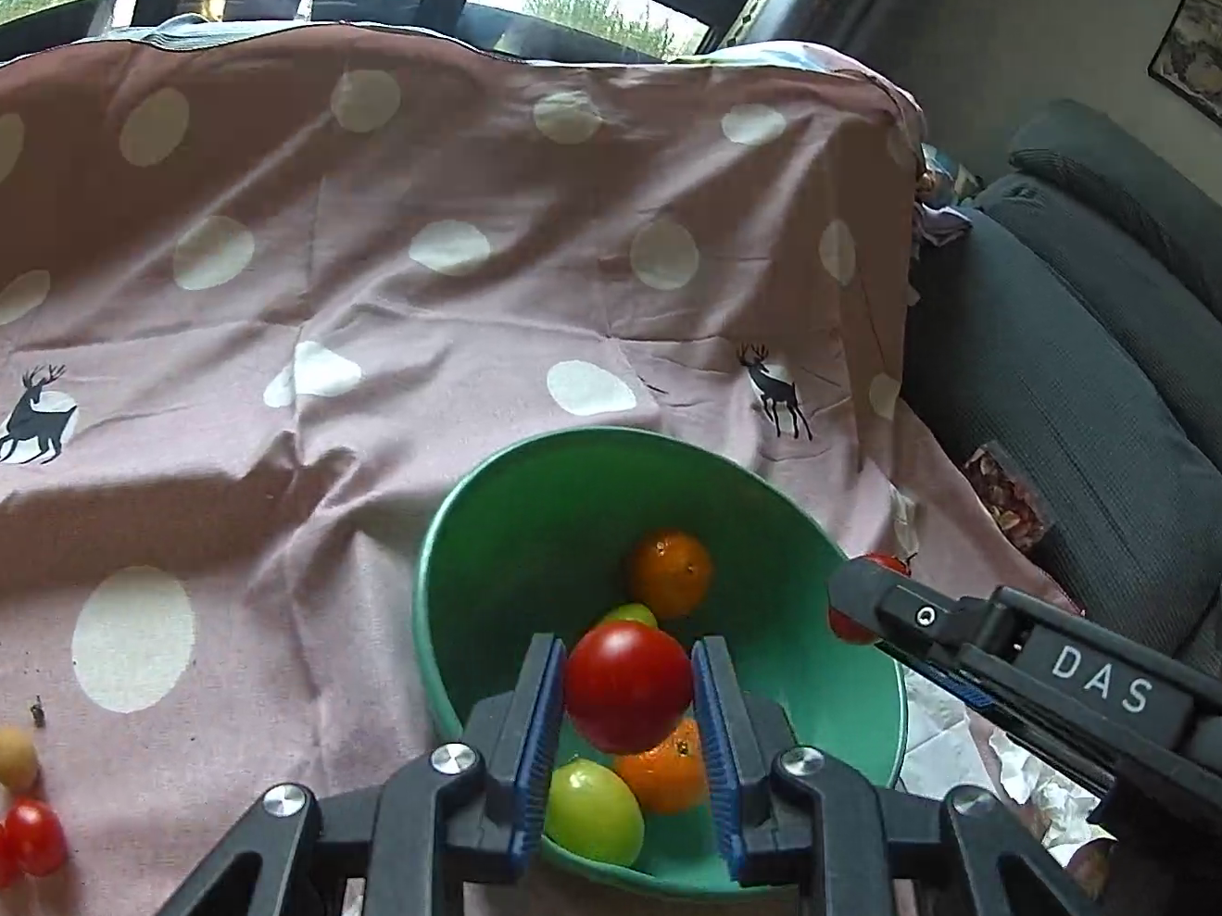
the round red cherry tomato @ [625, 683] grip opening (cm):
3
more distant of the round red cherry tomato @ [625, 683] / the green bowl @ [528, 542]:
green bowl
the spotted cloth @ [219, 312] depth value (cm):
29
